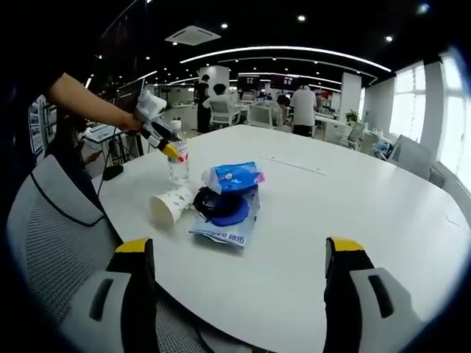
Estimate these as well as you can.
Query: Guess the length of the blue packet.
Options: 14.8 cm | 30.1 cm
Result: 14.8 cm
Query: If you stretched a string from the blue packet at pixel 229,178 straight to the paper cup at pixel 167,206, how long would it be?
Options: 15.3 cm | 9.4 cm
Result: 15.3 cm
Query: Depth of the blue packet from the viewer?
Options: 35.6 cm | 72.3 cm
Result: 35.6 cm
